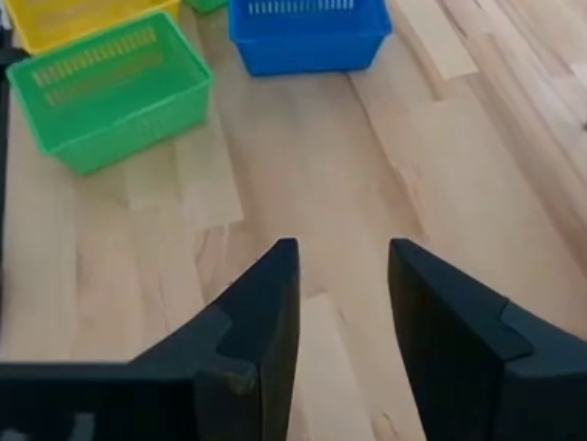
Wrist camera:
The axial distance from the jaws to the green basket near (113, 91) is 15.5 inches.
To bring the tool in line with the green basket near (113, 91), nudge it left.
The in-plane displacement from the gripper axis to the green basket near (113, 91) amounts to 7.8 inches left and 1.7 inches down.
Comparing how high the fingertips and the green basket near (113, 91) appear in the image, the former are lower.
